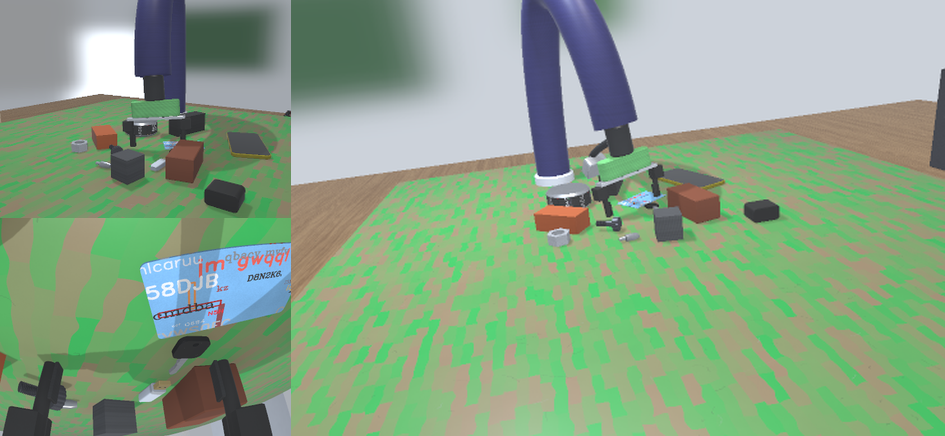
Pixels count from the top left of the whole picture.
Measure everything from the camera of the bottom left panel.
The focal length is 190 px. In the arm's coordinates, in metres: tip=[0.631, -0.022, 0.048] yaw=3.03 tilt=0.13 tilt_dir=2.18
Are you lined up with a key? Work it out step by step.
Key: at (188, 350)
Going straight down, the gripper lands at: (134, 350)
Gap right in the picture ≈ 0.034 m
Gap up in the picture ≈ 0.000 m
Picture right, in the arm's axes = (cos(yaw), sin(yaw)) = (cos(3.03), sin(3.03)) = (-0.994, 0.111)
Picture up, in the arm's axes = (-sin(yaw), cos(yaw)) = (-0.111, -0.994)
Move = gap right · picture right + gap up · picture up = 0.034 · (-0.994, 0.111) + 0.000 · (-0.111, -0.994) = (-0.034, 0.004) m
Goal = tip + move = (0.631, -0.022) + (-0.034, 0.004) = (0.597, -0.018) m
Length of the move = √((-0.034)² + 0.004²) = 0.034 m
Lined up (within 0.02 m)? 0.034 ≥ 0.02, so no
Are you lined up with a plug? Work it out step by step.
Plug: at (154, 391)
Going straight down, the gripper lands at: (134, 350)
Gap right in the picture ≈ 0.016 m
Gap up in the picture ≈ -0.064 m
Picture right, in the arm's axes = (cos(yaw), sin(yaw)) = (cos(3.03), sin(3.03)) = (-0.994, 0.111)
Picture up, in the arm's axes = (-sin(yaw), cos(yaw)) = (-0.111, -0.994)
Move = gap right · picture right + gap up · picture up = 0.016 · (-0.994, 0.111) + (-0.064) · (-0.111, -0.994) = (-0.009, 0.065) m
Goal = tip + move = (0.631, -0.022) + (-0.009, 0.065) = (0.622, 0.043) m
Length of the move = √((-0.009)² + 0.065²) = 0.066 m
Lined up (within 0.02 m)? 0.066 ≥ 0.02, so no
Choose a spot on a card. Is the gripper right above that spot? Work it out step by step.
Card: at (221, 285)
Going straight down, the gripper lands at: (134, 350)
Gap right in the picture ≈ 0.040 m
Gap up in the picture ≈ 0.052 m
Picture right, in the arm's axes = (cos(yaw), sin(yaw)) = (cos(3.03), sin(3.03)) = (-0.994, 0.111)
Picture up, in the arm's axes = (-sin(yaw), cos(yaw)) = (-0.111, -0.994)
Move = gap right · picture right + gap up · picture up = 0.040 · (-0.994, 0.111) + 0.052 · (-0.111, -0.994) = (-0.046, -0.047) m
Goal = tip + move = (0.631, -0.022) + (-0.046, -0.047) = (0.585, -0.069) m
Length of the move = √((-0.046)² + (-0.047)²) = 0.066 m
Lined up (within 0.02 m)? 0.066 ≥ 0.02, so no
